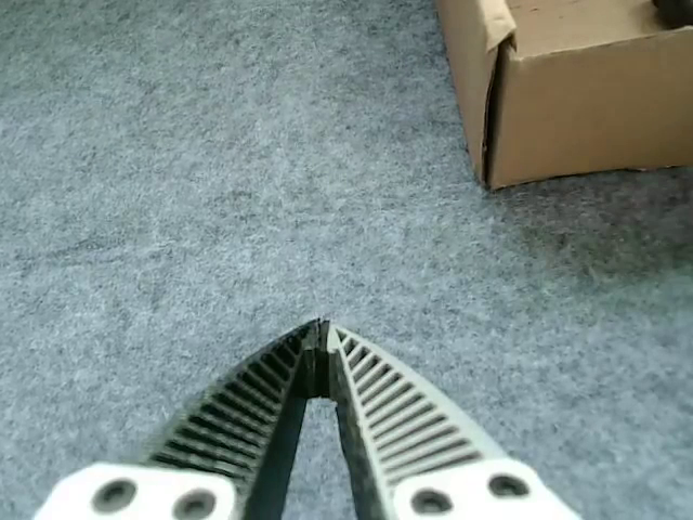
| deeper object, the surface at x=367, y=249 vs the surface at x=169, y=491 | the surface at x=367, y=249 |
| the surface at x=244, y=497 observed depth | 2.9 inches |
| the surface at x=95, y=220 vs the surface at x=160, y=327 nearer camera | the surface at x=160, y=327 |
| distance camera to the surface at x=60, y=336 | 7.1 inches |
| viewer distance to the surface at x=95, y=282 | 7.4 inches |
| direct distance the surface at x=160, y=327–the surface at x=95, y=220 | 2.4 inches |
